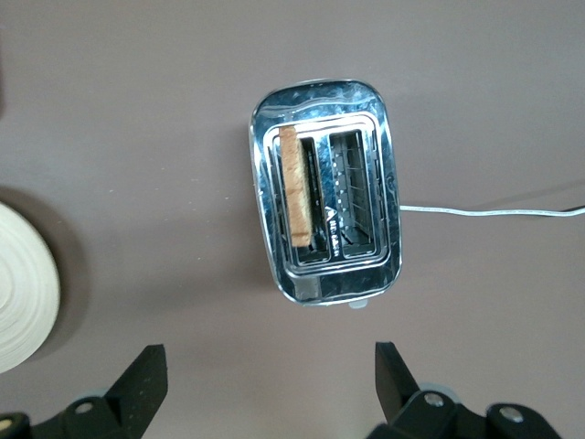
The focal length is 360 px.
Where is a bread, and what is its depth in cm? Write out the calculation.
Pixel: (295, 198)
Opposite edges: (288, 125), (304, 246)
Apparent span = sqrt((304 - 288)**2 + (246 - 125)**2) = 122 px
Actual span ~ 11.4 cm
Depth = focal length * actual span / apparent span = 360 * 11.4 / 122 = 33.6 cm
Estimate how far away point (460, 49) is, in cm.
53.0
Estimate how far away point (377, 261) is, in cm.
40.6
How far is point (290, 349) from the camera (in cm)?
60.6
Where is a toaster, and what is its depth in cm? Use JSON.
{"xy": [324, 273], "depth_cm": 40.4}
